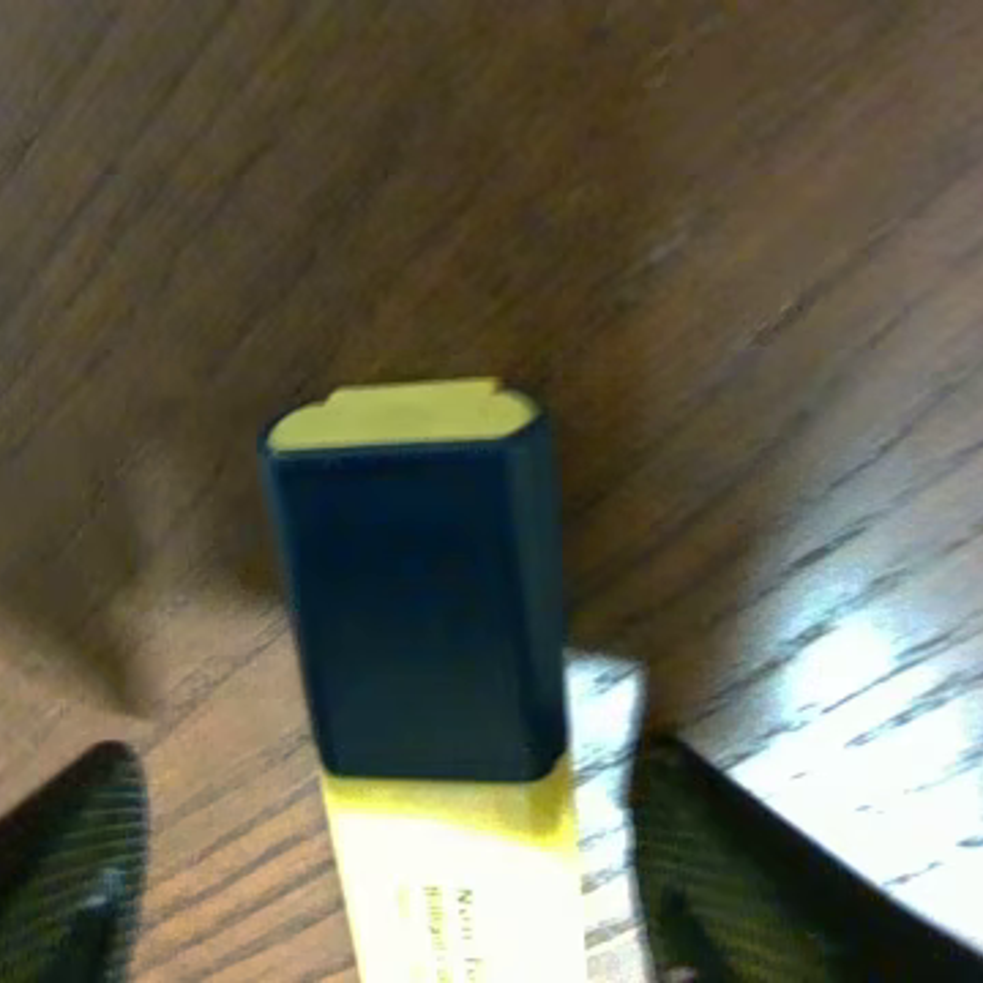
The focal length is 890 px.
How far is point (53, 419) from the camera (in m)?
0.092
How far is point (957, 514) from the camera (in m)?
0.079
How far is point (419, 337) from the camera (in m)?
0.081
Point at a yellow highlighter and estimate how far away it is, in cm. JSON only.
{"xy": [408, 465], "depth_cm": 6.9}
